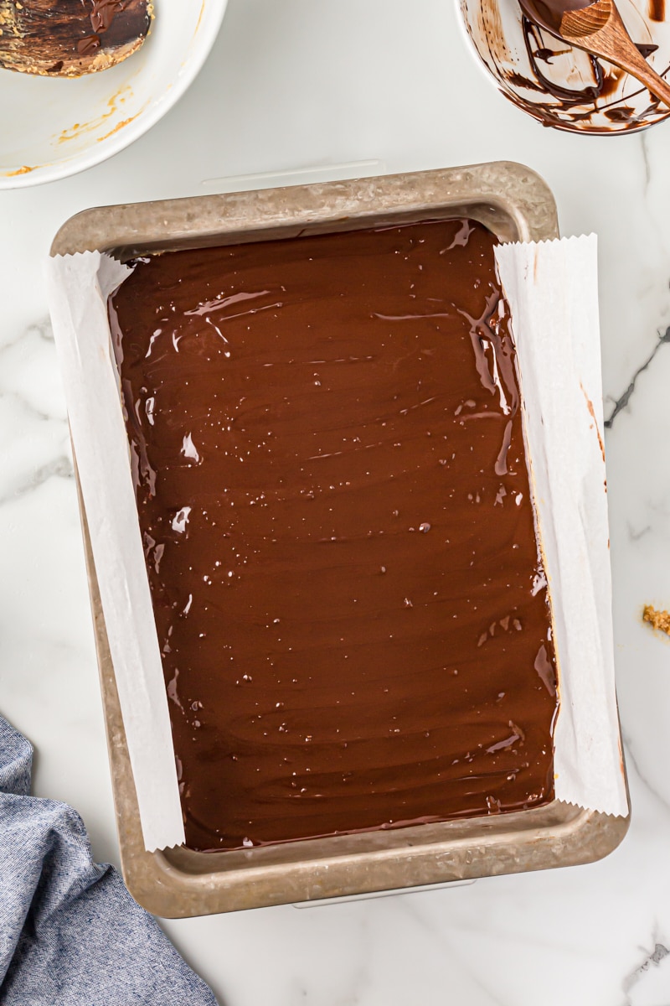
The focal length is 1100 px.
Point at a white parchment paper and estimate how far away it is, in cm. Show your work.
Position in the image: (554, 479)
Opposite edges: (87, 509), (605, 514)
Apparent size = sqrt((605 - 87)^2 + (514 - 509)^2) = 518 px
Actual size: about 26.9 cm
Depth = focal length * actual size / apparent size = 1100 * 26.9 / 518 = 57.1 cm
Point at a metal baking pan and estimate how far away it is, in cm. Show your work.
Position in the image: (371, 850)
Opposite edges: (316, 186), (341, 892)
Apparent size = sqrt((341 - 316)^2 + (892 - 186)^2) = 706 px
Actual size: about 35.7 cm
Depth = focal length * actual size / apparent size = 1100 * 35.7 / 706 = 55.6 cm
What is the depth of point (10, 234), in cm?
60.2
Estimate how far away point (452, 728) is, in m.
0.603
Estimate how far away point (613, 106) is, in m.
0.585
